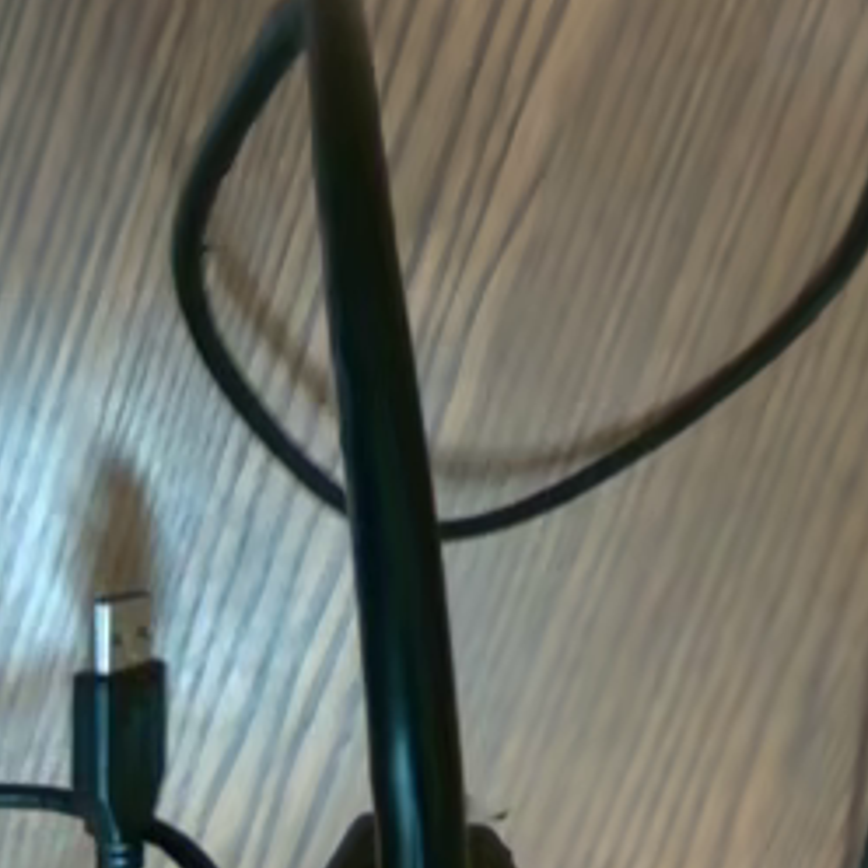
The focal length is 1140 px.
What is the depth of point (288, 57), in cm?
20.2
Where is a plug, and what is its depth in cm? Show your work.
Location: (124, 680)
Opposite edges: (75, 735), (162, 735)
Apparent size = 162 - 75 = 87 px
Actual size ≈ 1.8 cm
Depth = focal length × actual size / apparent size = 1140 × 1.8 / 87 = 23.6 cm
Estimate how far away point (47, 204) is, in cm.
20.0
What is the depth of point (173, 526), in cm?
22.5
